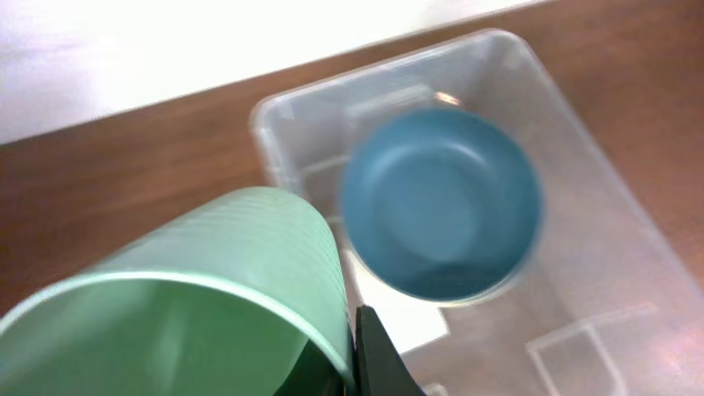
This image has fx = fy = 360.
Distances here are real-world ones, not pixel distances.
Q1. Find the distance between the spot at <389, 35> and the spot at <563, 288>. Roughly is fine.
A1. It's about 41cm.

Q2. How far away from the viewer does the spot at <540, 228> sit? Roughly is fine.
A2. Close to 35cm.

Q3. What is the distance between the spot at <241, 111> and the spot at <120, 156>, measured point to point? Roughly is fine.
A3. About 17cm.

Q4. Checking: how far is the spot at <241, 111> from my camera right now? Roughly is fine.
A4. It's about 50cm away.

